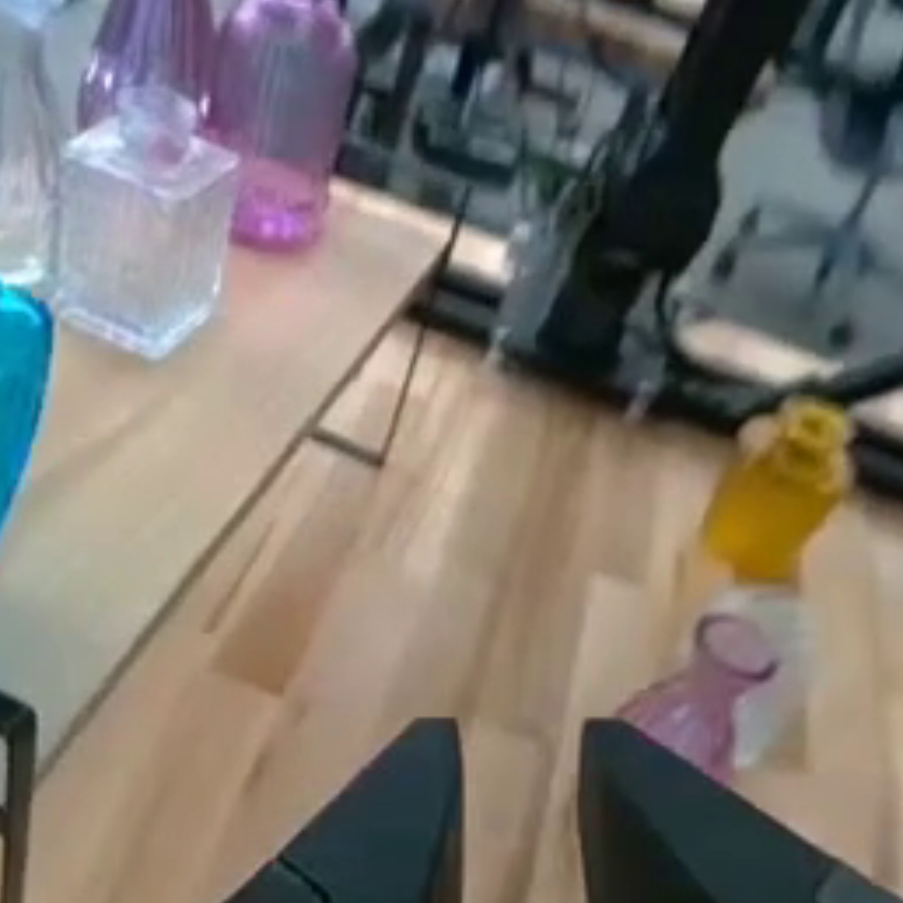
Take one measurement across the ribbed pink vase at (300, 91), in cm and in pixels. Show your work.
Physical size ≈ 5.8 cm
Edges: (215, 79), (347, 98)
Apparent size = √((347 - 215)² + (98 - 79)²) = 133 px
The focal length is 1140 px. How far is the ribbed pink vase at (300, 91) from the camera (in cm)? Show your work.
Distance from the camera = focal length · physical size / apparent size = 1140 · 5.8 / 133 = 49.7 cm
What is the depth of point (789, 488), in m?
0.666
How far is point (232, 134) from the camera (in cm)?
50.5
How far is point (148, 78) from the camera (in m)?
0.511
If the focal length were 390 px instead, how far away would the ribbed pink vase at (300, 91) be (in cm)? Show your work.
Distance from the camera = focal length · physical size / apparent size = 390 · 5.8 / 133 = 17.0 cm
